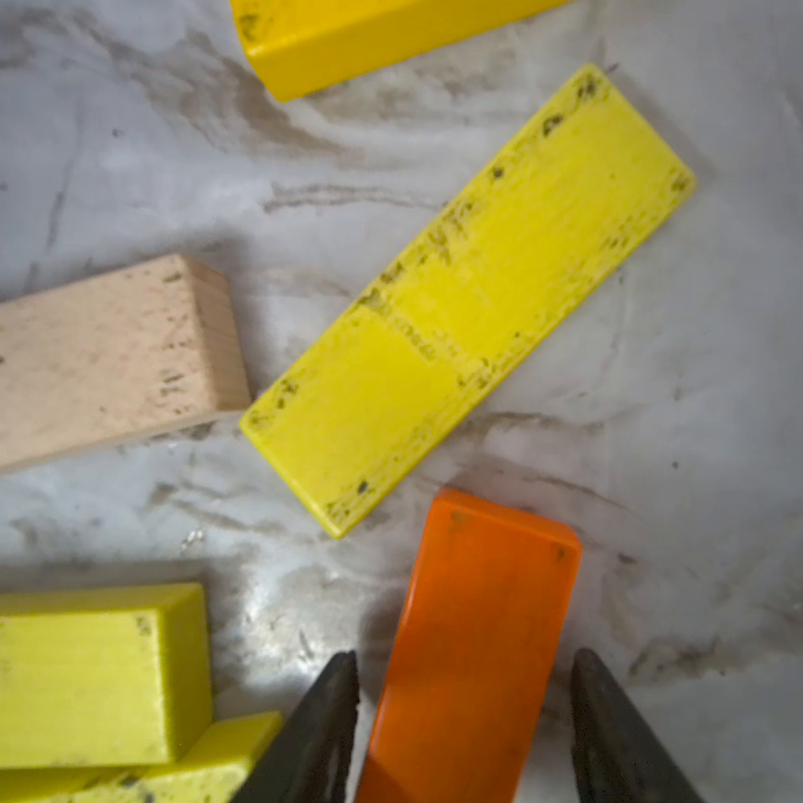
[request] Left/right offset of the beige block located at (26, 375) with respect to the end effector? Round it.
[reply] 9 centimeters to the left
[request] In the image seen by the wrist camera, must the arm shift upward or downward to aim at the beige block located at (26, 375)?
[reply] Up
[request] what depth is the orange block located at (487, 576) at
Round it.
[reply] 8 centimeters
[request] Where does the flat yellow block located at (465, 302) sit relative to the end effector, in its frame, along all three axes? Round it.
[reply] 0 centimeters to the left; 7 centimeters up; 2 centimeters forward
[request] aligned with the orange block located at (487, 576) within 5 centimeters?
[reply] Yes
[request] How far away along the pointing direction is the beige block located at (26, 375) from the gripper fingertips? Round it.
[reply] 2 centimeters
